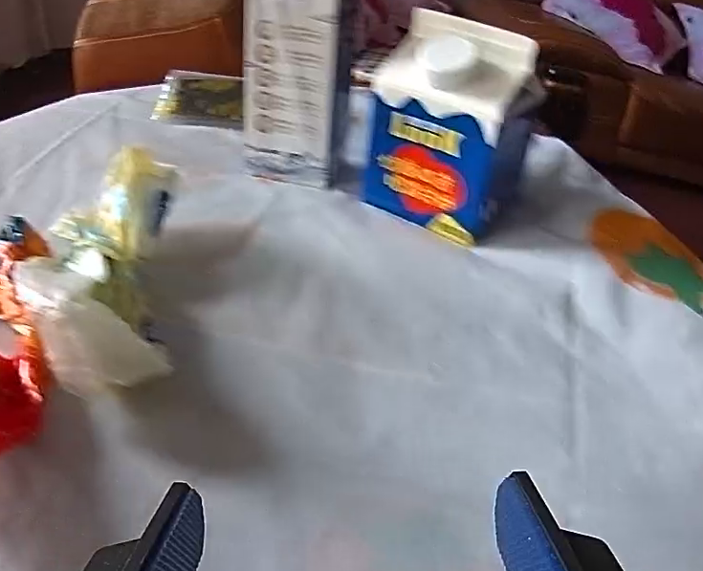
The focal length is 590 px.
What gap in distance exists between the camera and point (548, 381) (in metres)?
0.227

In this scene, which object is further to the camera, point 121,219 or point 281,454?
point 121,219

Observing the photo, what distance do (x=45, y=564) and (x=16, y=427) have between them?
4.8 cm

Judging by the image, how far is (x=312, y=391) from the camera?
8.48 inches

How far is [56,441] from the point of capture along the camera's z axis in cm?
18.4

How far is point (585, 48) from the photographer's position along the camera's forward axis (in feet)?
5.514

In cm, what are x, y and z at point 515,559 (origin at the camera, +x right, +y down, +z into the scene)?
(3.0, 4.9, 9.6)

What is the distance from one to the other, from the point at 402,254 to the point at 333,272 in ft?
0.127

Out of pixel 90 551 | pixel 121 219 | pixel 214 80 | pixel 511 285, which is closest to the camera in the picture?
pixel 90 551

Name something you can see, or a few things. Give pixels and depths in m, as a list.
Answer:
- round table (352, 382): 0.221 m
- orange-and-blue wrapper (0, 277): 0.225 m
- tall white carton (295, 71): 0.312 m
- blue carton (448, 142): 0.291 m

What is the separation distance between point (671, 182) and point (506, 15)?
0.838 m

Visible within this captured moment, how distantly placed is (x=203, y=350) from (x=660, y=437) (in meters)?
0.184

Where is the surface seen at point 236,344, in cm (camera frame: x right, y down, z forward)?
(-4.6, 2.3, 23.3)

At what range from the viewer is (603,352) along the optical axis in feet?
0.797

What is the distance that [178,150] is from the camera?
36.9cm

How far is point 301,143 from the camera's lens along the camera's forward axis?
1.102ft

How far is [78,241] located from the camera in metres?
0.244

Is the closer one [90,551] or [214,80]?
[90,551]
